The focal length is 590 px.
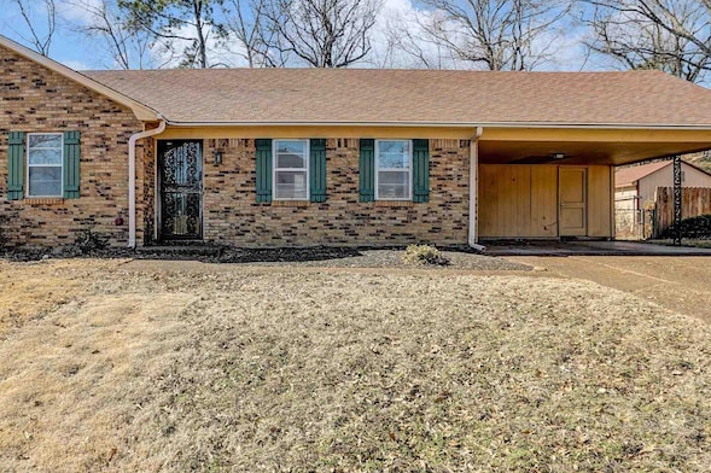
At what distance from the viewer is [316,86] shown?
14436 mm

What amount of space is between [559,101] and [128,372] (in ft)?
39.9

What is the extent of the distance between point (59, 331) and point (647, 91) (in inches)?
569

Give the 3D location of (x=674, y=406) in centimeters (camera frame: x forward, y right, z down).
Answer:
(435, 210, 114)

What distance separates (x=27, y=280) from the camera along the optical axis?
7.41 metres

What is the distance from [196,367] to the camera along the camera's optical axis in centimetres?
455

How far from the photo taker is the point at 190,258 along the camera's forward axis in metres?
9.78

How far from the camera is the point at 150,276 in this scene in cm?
782

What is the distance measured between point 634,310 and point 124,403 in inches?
199

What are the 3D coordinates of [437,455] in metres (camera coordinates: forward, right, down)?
(3.63, 0.46, 1.30)

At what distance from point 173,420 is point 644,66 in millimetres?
29031

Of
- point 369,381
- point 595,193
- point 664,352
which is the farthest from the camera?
point 595,193

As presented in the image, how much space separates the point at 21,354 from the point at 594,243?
14.3 meters

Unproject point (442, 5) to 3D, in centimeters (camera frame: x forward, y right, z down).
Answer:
(2955, 404, -1121)

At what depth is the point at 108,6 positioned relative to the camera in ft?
86.1

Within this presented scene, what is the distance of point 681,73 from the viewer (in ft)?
91.3

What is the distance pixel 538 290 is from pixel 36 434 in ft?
18.6

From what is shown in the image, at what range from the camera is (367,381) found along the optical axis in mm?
4465

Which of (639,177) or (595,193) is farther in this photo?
(639,177)

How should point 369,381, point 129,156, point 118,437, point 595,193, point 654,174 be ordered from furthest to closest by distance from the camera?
point 654,174 > point 595,193 > point 129,156 > point 369,381 > point 118,437

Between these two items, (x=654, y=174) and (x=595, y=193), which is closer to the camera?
(x=595, y=193)

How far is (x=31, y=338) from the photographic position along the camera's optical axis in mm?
5086

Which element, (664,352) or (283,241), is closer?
(664,352)
